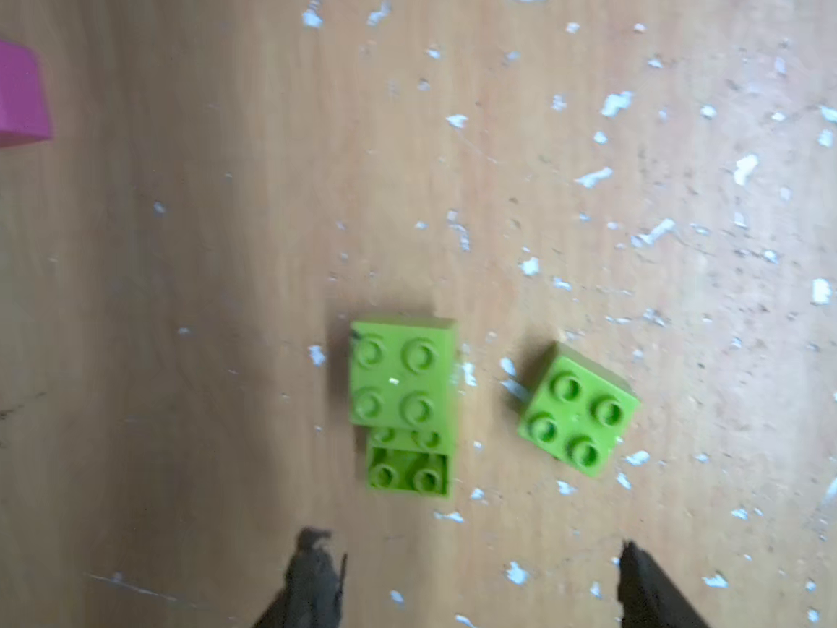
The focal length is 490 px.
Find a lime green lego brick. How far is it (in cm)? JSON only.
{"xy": [415, 472], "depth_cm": 17.4}
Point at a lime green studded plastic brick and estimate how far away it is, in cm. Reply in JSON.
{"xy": [579, 412], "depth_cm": 16.8}
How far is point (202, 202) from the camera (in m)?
0.190
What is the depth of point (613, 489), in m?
0.191
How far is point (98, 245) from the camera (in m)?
0.197
